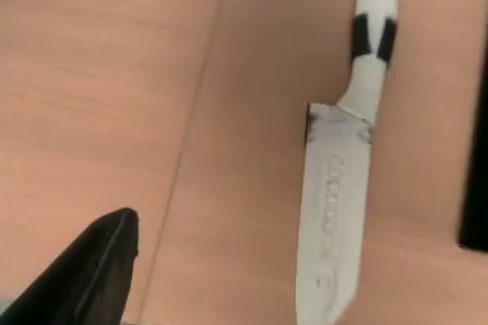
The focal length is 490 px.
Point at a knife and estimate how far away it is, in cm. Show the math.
Pixel: (341, 122)
Edges: (306, 148), (370, 157)
Span in pixels = √((370 − 306)² + (157 − 148)²) = 65 px
Physical span ≈ 4.2 cm
Depth = focal length × physical span ÷ span in pixels = 490 × 4.2 ÷ 65 = 31.7 cm
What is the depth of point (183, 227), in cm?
31.7
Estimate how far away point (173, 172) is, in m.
0.322
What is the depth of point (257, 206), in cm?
32.0
